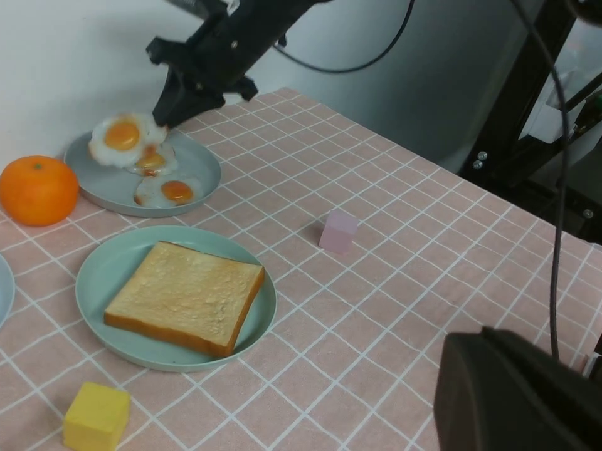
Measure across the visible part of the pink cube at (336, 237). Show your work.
Real span: about 5.0 cm
Edge pixels: (332, 251), (345, 213)
Span in pixels = sqrt((345 - 332)^2 + (251 - 213)^2) = 40 px
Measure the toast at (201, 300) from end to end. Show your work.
Real span: about 11.7 cm
Edge pixels: (130, 279), (246, 313)
Span in pixels = sqrt((246 - 130)^2 + (313 - 279)^2) = 121 px
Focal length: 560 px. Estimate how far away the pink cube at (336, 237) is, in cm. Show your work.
Depth = focal length * real span / span in pixels = 560 * 5.0 / 40 = 70.0 cm
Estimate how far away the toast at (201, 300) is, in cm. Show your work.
Depth = focal length * real span / span in pixels = 560 * 11.7 / 121 = 54.1 cm
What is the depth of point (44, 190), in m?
0.58
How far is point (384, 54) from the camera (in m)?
1.14
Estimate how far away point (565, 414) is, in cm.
8.9
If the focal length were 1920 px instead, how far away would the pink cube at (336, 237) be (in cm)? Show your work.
Depth = focal length * real span / span in pixels = 1920 * 5.0 / 40 = 240.0 cm
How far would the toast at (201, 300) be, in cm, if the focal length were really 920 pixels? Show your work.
Depth = focal length * real span / span in pixels = 920 * 11.7 / 121 = 89.0 cm
